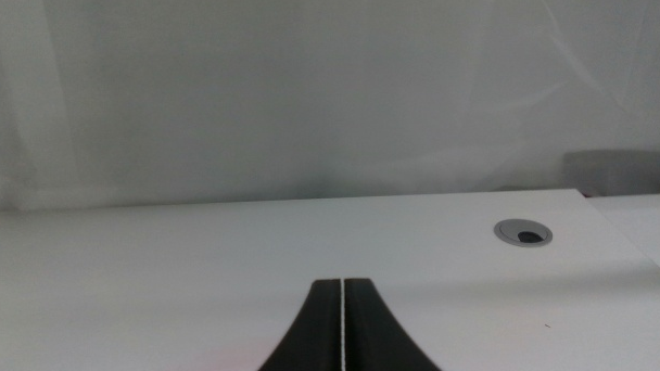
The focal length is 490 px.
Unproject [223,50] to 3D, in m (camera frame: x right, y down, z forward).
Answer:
(-0.116, -0.147, 0.532)

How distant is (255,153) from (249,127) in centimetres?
3.4

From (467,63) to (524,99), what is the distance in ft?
0.299

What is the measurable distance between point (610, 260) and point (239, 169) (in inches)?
15.87

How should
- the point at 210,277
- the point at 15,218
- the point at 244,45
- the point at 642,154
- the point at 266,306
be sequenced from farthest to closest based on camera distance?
the point at 642,154, the point at 15,218, the point at 244,45, the point at 210,277, the point at 266,306

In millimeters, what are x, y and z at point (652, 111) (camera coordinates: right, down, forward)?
(411, -95, 636)

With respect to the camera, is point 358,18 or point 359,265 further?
point 358,18

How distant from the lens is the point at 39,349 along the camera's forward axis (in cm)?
37.4

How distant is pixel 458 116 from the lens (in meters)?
0.601

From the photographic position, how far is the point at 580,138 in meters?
0.638

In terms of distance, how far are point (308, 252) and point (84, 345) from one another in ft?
0.694

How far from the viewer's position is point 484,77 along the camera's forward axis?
1.918 feet

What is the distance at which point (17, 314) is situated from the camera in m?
0.414

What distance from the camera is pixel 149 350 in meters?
0.370

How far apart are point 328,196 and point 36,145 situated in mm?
344

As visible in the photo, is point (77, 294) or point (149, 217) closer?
point (77, 294)

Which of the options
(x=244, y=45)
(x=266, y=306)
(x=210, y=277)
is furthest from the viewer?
(x=244, y=45)

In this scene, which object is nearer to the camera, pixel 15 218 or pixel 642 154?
pixel 15 218

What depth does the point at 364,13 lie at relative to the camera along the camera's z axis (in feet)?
1.747

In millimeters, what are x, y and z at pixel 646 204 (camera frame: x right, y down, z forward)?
(374, 22, 590)

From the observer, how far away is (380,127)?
593mm

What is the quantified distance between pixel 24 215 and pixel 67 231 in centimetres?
8.5

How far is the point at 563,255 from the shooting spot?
1.560ft
